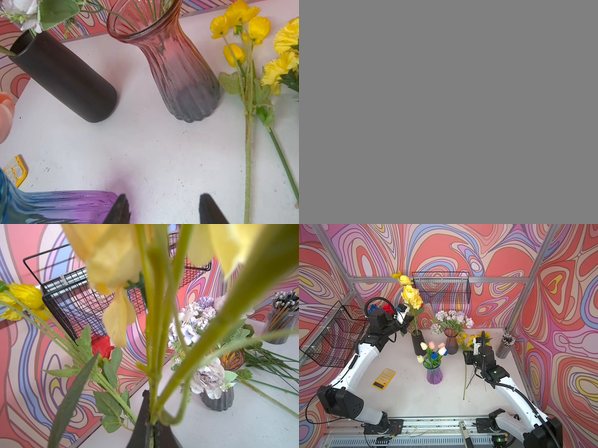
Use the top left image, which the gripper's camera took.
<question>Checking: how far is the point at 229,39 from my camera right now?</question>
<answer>41.4 centimeters</answer>
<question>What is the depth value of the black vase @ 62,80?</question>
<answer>39.5 centimeters</answer>
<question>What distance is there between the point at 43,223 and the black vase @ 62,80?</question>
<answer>23.6 centimeters</answer>
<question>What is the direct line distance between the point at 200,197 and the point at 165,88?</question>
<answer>22.6 centimeters</answer>
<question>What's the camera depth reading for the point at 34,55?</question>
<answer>34.3 centimeters</answer>
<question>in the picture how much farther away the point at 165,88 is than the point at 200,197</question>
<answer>21.3 centimeters</answer>
